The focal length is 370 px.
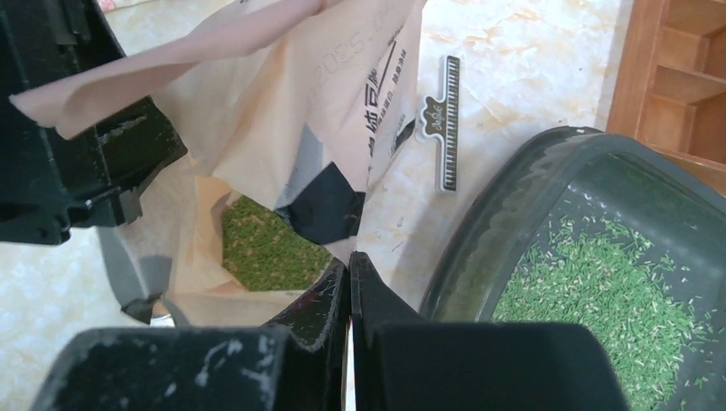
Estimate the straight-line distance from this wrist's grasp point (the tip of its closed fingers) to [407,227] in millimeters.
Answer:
229

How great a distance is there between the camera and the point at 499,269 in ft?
0.830

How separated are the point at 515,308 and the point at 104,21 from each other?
0.368 meters

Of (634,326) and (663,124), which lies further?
(663,124)

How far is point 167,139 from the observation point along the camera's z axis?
157 millimetres

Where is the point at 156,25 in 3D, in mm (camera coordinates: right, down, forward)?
(-226, -200, 400)

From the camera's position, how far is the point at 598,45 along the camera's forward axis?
0.407m

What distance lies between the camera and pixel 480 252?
275 millimetres

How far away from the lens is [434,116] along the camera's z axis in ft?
1.275

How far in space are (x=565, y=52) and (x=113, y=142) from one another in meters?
0.442

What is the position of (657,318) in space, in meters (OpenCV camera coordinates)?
(0.287, 0.107, 0.357)

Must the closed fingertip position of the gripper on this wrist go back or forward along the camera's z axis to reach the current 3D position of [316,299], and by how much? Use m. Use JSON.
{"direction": "back", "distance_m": 0.055}

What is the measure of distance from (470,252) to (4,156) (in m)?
0.263

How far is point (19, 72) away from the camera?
7.6 cm

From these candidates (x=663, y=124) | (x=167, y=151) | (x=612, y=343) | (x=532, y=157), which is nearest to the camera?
(x=167, y=151)

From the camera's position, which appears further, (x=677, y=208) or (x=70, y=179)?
(x=677, y=208)

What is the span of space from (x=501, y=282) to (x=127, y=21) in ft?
1.505

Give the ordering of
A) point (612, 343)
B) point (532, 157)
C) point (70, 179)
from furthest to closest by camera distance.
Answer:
point (612, 343) > point (532, 157) > point (70, 179)

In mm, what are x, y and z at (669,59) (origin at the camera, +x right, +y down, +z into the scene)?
(336, -163, 401)

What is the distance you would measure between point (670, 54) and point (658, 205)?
194 mm

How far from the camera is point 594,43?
1.336ft

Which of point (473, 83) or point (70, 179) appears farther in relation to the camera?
point (473, 83)

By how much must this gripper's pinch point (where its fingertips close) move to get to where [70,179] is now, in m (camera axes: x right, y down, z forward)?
(-0.066, -0.027, -0.061)

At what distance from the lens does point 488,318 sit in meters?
0.251

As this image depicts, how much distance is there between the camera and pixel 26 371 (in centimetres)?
34.5

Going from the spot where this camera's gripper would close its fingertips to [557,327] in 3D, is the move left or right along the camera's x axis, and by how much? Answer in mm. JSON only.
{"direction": "right", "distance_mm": 22}

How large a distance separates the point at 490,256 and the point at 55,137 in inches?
9.78
